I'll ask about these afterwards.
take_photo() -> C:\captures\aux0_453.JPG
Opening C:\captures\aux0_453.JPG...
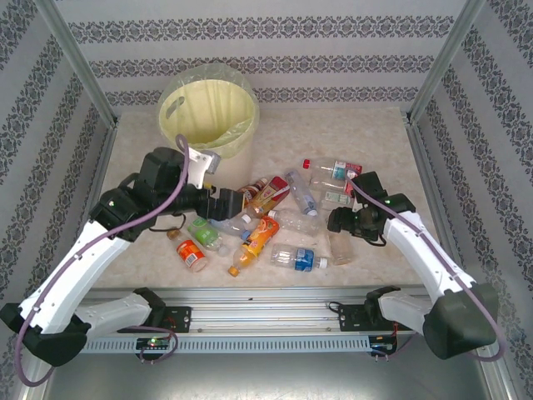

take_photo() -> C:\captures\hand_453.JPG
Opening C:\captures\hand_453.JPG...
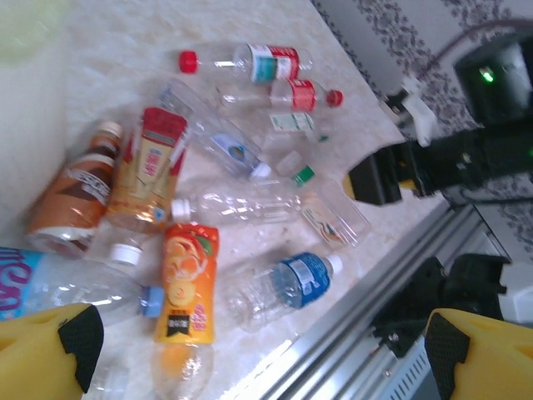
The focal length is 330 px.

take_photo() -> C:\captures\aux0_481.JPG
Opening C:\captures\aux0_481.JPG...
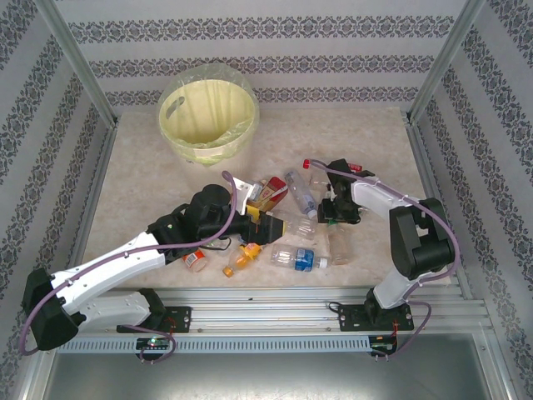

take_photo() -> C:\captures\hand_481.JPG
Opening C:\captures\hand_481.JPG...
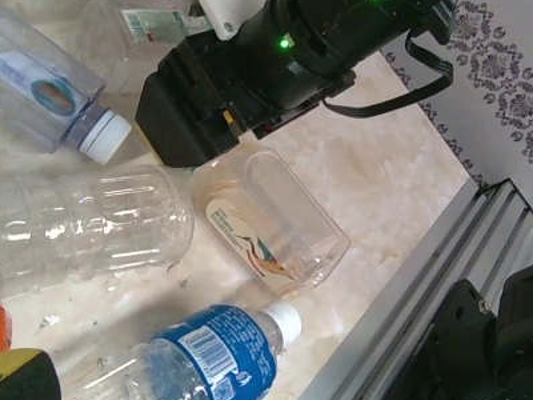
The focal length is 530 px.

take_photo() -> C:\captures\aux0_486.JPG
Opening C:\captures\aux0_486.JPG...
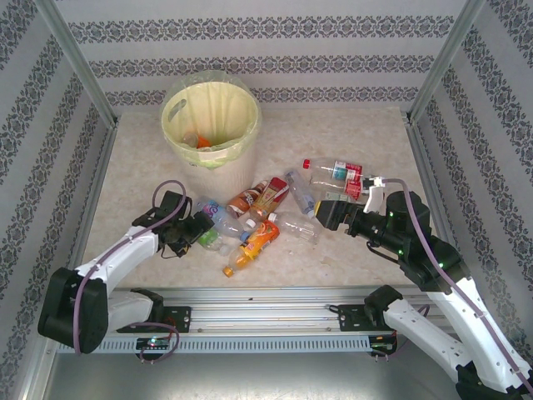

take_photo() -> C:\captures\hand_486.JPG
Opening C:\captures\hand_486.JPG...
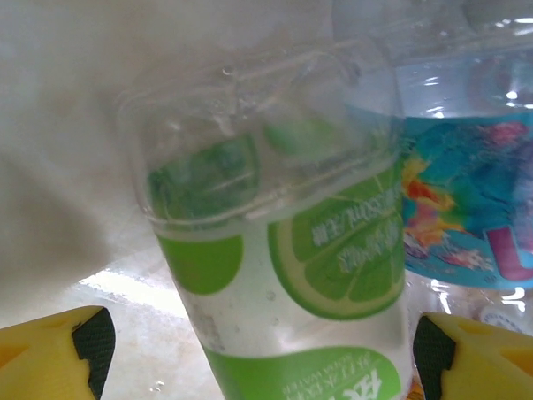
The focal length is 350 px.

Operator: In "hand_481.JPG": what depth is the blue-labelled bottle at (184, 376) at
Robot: around 0.277 m
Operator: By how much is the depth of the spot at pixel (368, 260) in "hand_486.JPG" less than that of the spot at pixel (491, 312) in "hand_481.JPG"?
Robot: 0.441 m
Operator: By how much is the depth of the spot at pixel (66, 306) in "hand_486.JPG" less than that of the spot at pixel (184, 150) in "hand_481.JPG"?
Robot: 0.204 m
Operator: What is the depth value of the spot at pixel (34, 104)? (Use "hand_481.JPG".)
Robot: around 0.308 m
